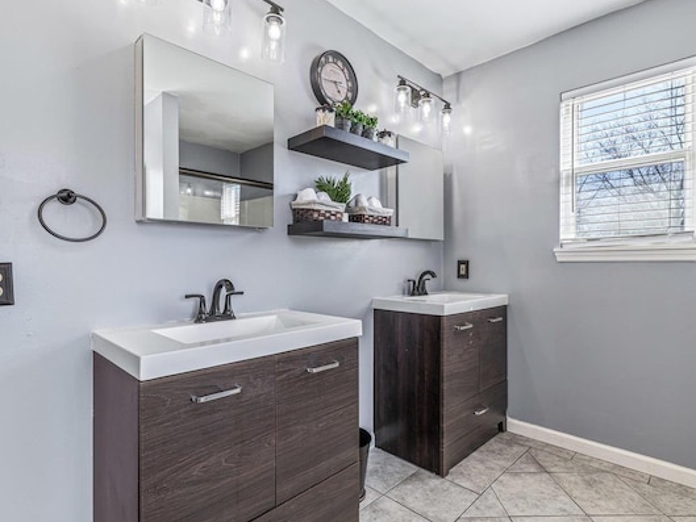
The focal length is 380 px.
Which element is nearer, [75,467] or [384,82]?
[75,467]

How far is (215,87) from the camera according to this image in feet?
5.39

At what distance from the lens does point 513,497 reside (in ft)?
6.21

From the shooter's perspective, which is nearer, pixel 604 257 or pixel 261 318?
pixel 261 318

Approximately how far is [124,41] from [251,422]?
147 centimetres

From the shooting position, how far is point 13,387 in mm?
1209

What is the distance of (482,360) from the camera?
2.41 meters

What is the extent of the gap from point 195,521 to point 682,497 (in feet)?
7.58

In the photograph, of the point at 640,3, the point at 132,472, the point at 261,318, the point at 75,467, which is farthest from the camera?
the point at 640,3

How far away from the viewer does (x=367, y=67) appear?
2.45 metres

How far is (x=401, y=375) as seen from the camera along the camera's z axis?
7.41ft

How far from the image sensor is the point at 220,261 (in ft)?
5.61

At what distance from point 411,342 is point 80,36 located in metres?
2.02

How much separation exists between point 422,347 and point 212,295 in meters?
1.18

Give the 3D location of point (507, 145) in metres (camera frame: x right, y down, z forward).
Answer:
(1.13, -0.82, 2.72)

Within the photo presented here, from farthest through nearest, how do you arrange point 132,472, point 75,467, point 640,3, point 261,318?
point 640,3 → point 261,318 → point 75,467 → point 132,472

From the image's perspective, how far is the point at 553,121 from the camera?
8.30 feet

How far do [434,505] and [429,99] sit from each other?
7.70 feet

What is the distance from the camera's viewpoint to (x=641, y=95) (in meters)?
2.24

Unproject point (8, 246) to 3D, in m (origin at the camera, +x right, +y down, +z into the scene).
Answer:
(-1.07, -0.05, 1.20)

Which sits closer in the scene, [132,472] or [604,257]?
[132,472]

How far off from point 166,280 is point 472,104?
252 centimetres

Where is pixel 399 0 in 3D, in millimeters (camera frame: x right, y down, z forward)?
(294, -1496, 2198)
